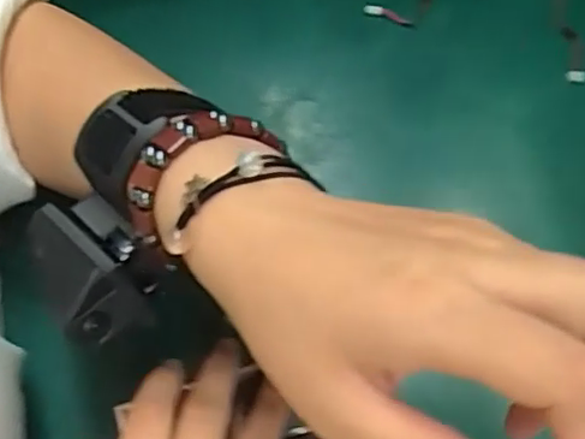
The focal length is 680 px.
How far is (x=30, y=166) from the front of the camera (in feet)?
1.004

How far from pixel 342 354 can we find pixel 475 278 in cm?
3.8

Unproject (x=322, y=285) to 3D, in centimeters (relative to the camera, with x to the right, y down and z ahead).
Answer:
(0.8, 1.8, 17.6)

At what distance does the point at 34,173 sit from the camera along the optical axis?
308 mm

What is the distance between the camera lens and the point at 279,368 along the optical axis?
0.610 feet

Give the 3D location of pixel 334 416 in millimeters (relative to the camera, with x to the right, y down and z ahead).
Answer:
(11, 52, 174)

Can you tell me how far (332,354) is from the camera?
17.1 cm

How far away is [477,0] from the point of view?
40.9cm

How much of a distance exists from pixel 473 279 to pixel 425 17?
0.287m

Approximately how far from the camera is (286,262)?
188mm

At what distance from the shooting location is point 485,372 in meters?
0.151

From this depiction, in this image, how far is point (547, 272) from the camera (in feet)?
0.534

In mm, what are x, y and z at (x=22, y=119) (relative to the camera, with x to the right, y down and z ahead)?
(-107, -38, 294)

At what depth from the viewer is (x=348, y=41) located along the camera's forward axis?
43.6 centimetres
